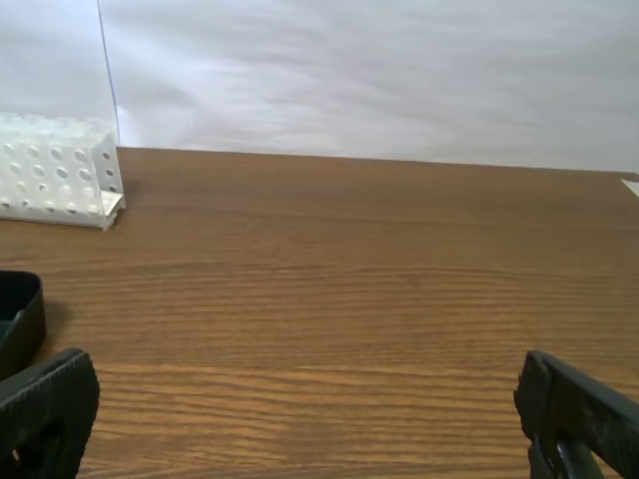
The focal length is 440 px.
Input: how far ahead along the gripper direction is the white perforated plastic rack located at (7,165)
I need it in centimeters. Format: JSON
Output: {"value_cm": 33.1}
